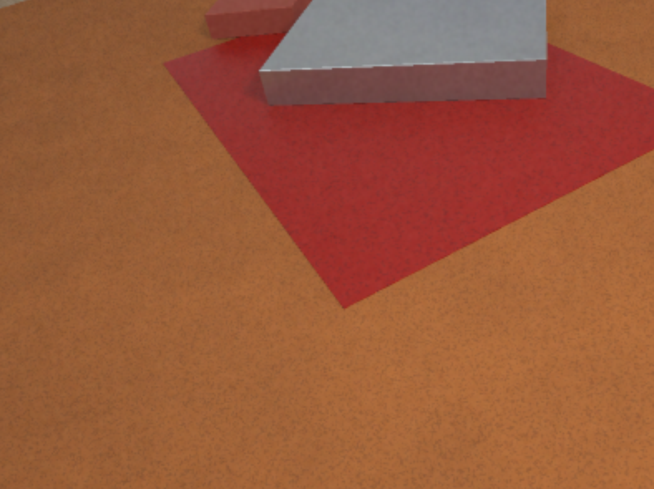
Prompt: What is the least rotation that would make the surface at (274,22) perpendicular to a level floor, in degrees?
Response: 0 degrees

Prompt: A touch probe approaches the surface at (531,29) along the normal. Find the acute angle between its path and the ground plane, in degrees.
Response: 90 degrees

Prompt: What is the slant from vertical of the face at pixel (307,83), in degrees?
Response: 0 degrees

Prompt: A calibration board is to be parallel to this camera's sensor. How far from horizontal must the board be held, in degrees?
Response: 50 degrees

